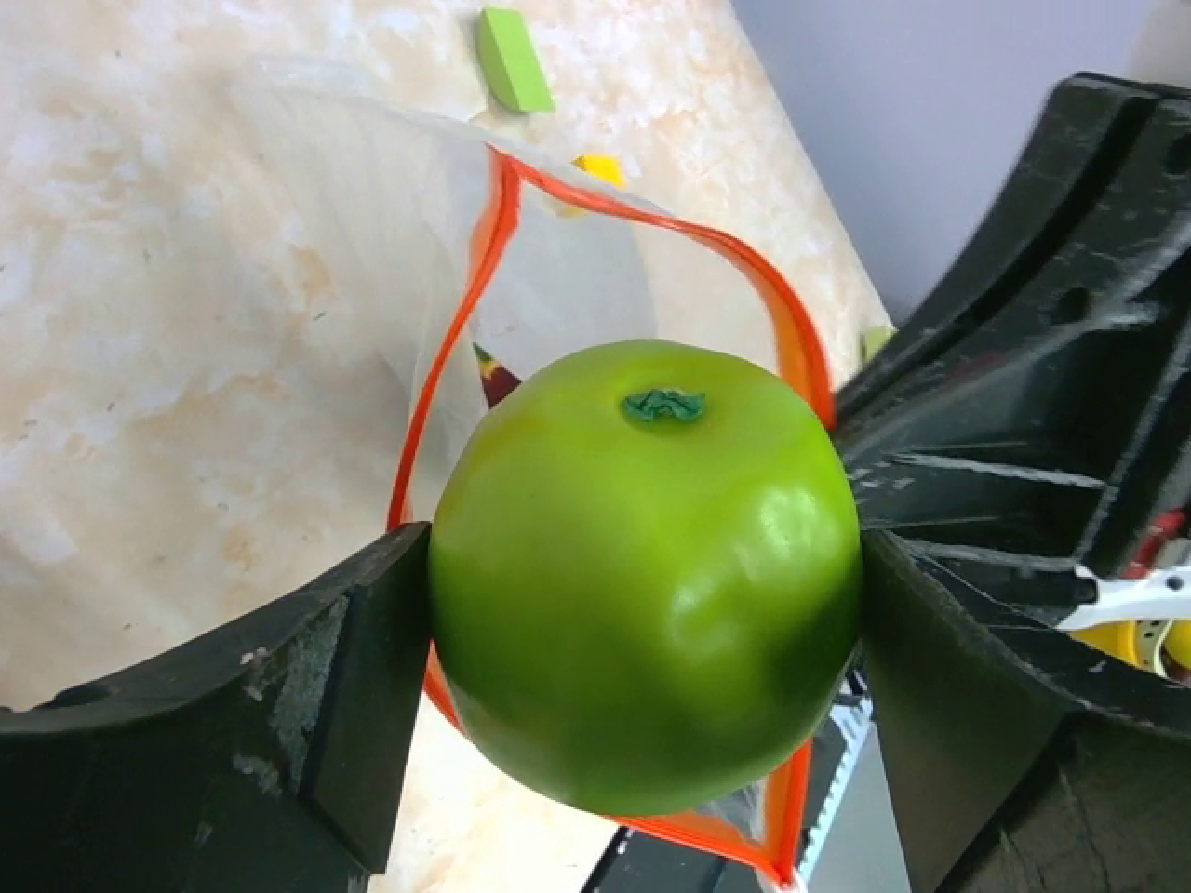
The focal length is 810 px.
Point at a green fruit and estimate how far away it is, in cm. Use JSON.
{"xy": [648, 572], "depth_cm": 10.8}
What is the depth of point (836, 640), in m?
0.12
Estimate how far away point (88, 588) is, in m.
0.25
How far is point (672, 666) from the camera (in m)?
0.11
